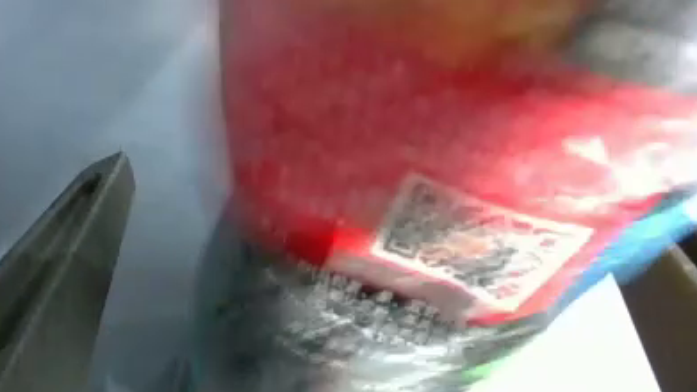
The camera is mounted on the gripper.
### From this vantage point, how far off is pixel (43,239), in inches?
~3.7 in

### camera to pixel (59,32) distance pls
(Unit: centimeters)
~26.0 cm

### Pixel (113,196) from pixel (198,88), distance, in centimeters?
~15.6 cm

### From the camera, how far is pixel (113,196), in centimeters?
~11.0 cm

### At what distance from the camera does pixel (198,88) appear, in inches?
~10.1 in

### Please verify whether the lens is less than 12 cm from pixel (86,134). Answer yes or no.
No

